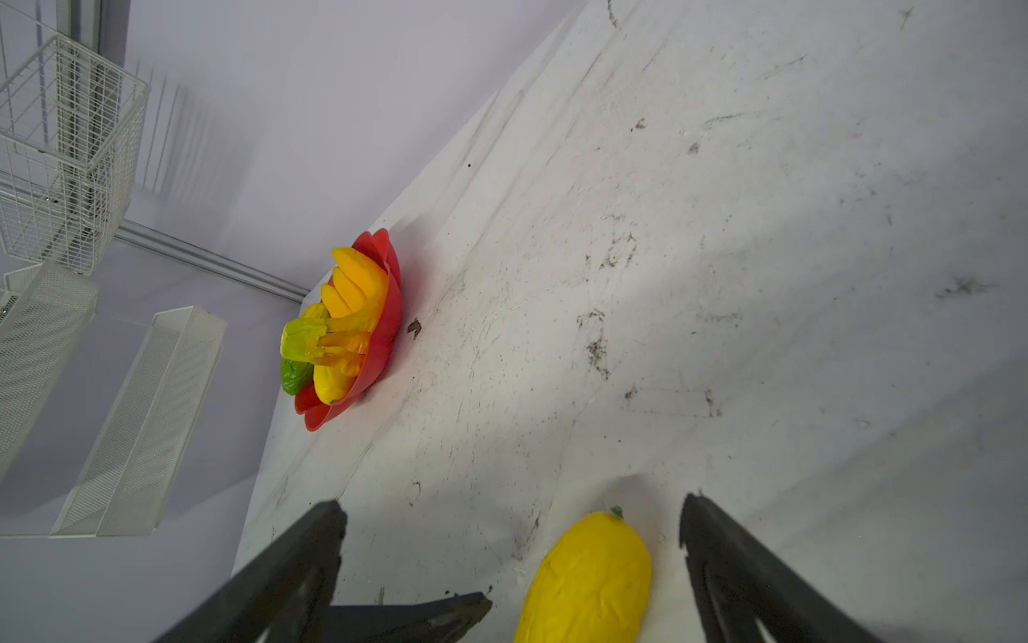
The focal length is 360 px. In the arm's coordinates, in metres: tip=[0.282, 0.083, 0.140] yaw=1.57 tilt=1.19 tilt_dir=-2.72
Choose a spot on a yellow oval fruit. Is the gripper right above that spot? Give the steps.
Yellow oval fruit: pixel (587, 599)
Going straight down, the gripper lands at: (694, 525)
Offset right in the image ≈ -0.033 m
Offset up in the image ≈ -0.025 m
Image right, in the arm's axes = (cos(yaw), sin(yaw)) = (cos(1.57), sin(1.57)) = (0.001, 1.000)
Image up, in the arm's axes = (-sin(yaw), cos(yaw)) = (-1.000, 0.001)
Move = offset right · image right + offset up · image up = -0.033 · (0.001, 1.000) + (-0.025) · (-1.000, 0.001) = (0.025, -0.033) m
New position = tip + move = (0.282, 0.083) + (0.025, -0.033) = (0.307, 0.050) m
Length of the move = √(0.025² + (-0.033)²) = 0.041 m
Lined up (within 0.02 m)? 0.041 ≥ 0.02, so no
